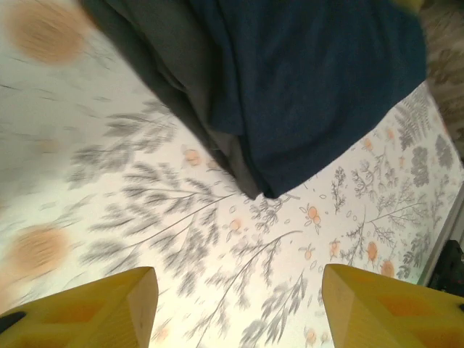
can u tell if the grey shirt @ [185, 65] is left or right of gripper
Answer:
left
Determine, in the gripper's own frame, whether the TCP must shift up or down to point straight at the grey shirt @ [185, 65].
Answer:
up
